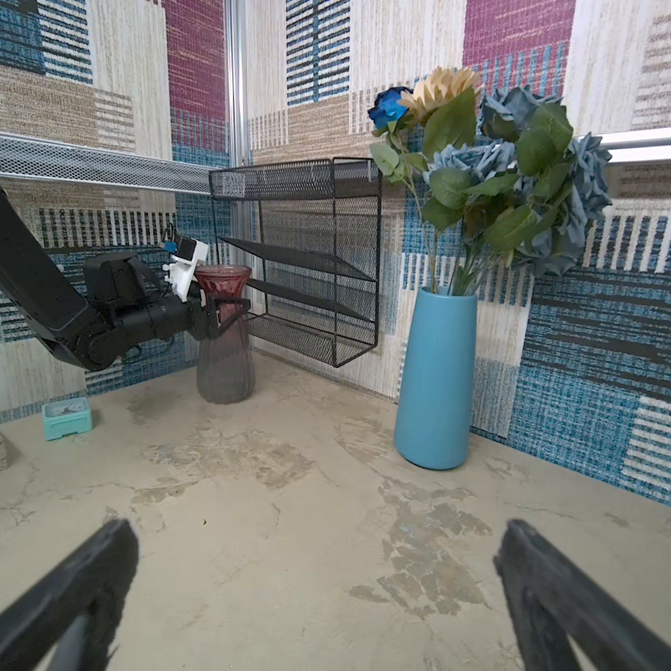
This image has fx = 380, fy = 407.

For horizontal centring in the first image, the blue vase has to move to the left.
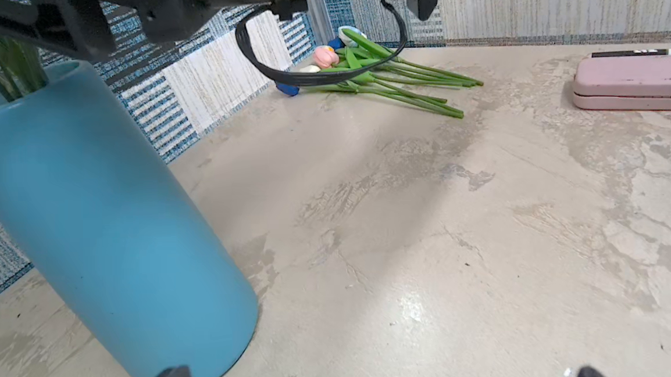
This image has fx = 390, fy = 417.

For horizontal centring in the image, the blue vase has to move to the right.
